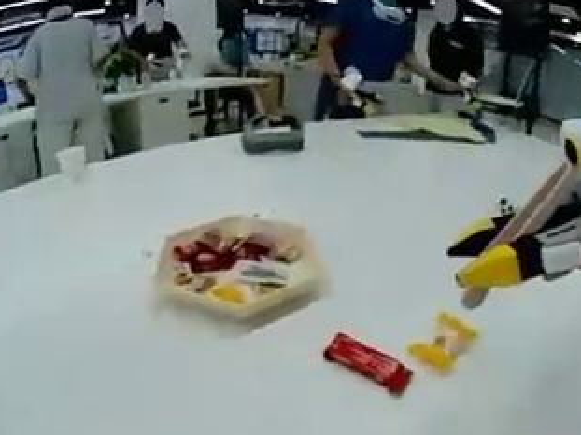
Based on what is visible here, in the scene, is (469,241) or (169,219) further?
(169,219)

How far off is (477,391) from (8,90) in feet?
20.004

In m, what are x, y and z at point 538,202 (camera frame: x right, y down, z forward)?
(0.192, -0.017, 0.265)

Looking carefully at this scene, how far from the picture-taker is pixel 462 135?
1.377m

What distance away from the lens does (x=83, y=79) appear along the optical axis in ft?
6.325

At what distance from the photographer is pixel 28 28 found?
4.430m

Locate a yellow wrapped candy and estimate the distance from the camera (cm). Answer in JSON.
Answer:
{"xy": [441, 342], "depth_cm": 35.7}

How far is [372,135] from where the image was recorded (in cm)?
129.5

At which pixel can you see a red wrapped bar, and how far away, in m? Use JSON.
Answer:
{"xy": [365, 364], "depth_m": 0.339}

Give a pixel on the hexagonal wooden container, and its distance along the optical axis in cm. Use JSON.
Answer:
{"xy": [240, 266], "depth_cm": 47.9}

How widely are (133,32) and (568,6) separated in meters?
5.854

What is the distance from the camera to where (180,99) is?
281.8cm

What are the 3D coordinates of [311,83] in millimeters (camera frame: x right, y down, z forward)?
(233, -1678, 4728)

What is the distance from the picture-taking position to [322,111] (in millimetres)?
1711

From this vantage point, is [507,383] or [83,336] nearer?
[507,383]

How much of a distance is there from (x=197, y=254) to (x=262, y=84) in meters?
3.566

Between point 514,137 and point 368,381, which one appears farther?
point 514,137

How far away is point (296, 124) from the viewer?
105.8 cm

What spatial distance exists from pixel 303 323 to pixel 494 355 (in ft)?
0.686

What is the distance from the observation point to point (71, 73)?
73.34 inches
